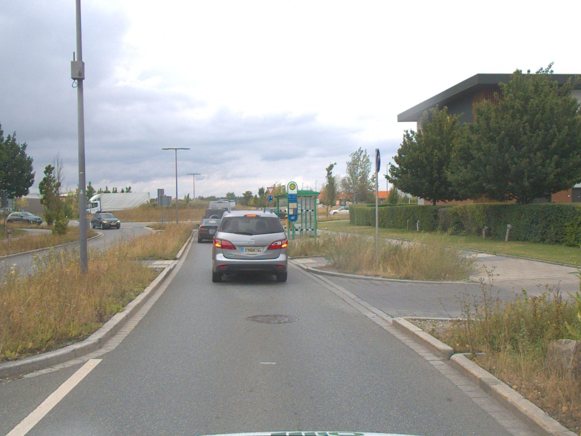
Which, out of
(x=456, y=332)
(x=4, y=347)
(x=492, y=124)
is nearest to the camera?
(x=4, y=347)

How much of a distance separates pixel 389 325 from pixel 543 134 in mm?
16122

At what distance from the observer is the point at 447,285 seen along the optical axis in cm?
1211

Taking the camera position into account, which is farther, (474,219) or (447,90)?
(447,90)

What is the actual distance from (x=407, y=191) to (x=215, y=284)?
2282cm

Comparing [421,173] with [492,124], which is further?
[421,173]

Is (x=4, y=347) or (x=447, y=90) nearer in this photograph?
(x=4, y=347)

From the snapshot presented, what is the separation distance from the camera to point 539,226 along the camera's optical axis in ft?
70.5

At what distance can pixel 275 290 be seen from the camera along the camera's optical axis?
472 inches

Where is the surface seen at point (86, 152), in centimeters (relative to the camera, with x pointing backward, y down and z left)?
(-1216, -130, 424)

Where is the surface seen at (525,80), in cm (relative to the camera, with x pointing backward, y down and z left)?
(-2286, -508, -914)

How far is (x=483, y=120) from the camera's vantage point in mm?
22423

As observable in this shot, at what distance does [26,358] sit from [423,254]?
11.2 meters

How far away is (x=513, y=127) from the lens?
2162 cm

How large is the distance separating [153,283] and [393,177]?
24.5 metres

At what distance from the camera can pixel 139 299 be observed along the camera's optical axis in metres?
9.99

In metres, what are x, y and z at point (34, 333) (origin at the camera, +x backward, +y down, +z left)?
(-6.40, 1.21, 2.80)

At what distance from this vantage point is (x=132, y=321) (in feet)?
27.4

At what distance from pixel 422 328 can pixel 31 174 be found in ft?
168

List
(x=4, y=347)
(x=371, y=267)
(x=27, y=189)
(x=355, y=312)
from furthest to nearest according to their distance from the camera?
(x=27, y=189)
(x=371, y=267)
(x=355, y=312)
(x=4, y=347)

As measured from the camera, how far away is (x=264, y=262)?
1262 centimetres

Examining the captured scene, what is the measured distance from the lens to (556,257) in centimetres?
1566

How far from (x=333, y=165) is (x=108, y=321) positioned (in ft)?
193
